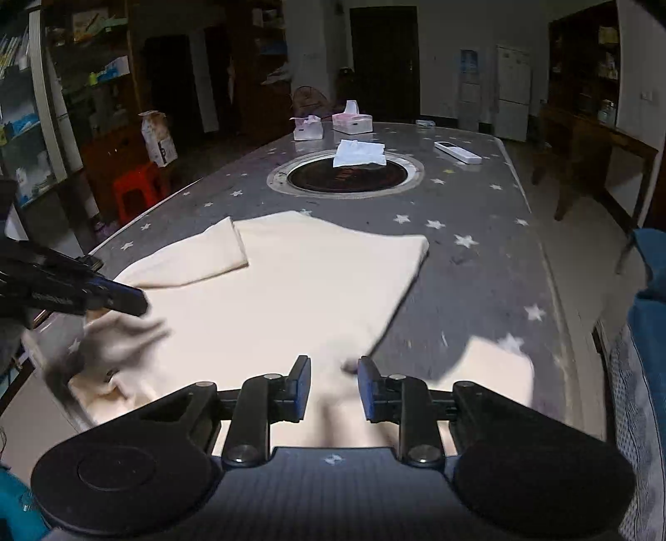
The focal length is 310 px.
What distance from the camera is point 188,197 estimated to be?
1.852ft

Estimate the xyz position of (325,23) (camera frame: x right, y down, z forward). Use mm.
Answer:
(-105, -3586, 3024)

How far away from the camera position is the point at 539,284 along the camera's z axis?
290mm

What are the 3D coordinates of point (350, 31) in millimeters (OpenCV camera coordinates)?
(266, -3994, 3561)

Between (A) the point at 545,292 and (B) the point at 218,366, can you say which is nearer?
(B) the point at 218,366

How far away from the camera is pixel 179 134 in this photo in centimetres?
412.2

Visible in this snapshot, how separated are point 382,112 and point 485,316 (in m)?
4.960

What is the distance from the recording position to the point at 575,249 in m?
1.503

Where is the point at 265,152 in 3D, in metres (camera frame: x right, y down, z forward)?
(-0.183, -0.369, 0.770)

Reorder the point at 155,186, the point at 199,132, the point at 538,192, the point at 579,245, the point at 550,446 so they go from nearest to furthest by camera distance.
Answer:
1. the point at 550,446
2. the point at 579,245
3. the point at 155,186
4. the point at 538,192
5. the point at 199,132

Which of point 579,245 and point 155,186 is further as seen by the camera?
point 155,186

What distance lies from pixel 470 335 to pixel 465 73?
16.056 ft

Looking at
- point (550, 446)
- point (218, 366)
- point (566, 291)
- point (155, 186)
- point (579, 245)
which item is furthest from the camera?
point (155, 186)

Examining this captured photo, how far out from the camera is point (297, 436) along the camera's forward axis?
18.5cm

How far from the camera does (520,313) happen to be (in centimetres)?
26.0

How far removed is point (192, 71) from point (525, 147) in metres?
5.270

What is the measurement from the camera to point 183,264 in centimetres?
34.7

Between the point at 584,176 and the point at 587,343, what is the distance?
100.71 inches

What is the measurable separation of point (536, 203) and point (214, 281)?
8.130 ft

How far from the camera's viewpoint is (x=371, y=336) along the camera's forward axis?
0.245 metres

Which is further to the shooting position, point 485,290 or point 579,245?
point 579,245

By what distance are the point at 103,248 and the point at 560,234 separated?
7.459ft

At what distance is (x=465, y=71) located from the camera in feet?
11.236
